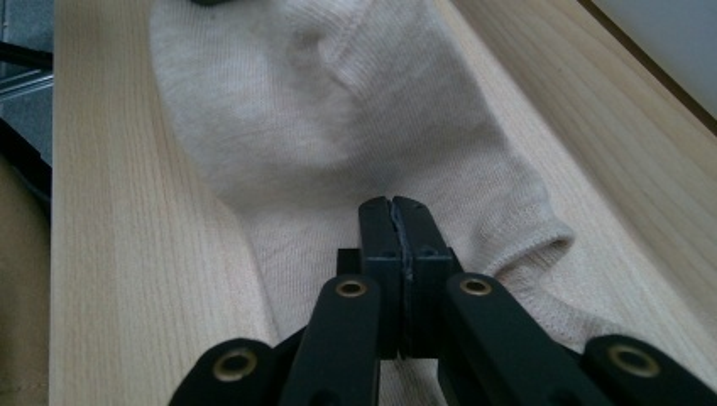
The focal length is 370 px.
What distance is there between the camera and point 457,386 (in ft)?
0.216

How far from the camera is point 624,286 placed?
4.05 inches

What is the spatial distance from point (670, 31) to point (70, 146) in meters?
0.218

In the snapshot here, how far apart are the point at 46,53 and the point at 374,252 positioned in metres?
1.349

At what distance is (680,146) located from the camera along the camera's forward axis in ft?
0.390

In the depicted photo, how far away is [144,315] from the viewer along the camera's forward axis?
11.2 centimetres

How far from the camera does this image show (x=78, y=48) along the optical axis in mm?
165

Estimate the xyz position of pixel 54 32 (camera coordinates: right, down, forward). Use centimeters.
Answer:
(-14.2, -8.1, 17.2)

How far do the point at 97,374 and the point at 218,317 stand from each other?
0.038 metres

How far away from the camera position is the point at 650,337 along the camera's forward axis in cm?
9.7

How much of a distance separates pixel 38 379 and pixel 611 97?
8.27 inches

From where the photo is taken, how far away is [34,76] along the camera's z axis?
1058mm

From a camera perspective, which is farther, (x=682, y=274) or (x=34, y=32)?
(x=34, y=32)

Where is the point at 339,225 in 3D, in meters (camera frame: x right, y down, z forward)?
(-0.005, 0.006, 0.105)

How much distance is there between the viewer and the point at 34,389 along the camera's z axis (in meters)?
0.111

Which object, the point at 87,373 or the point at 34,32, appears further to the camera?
the point at 34,32

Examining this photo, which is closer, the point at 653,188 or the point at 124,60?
the point at 653,188

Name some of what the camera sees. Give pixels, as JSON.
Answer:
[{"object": "beige sock", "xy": [339, 142]}]
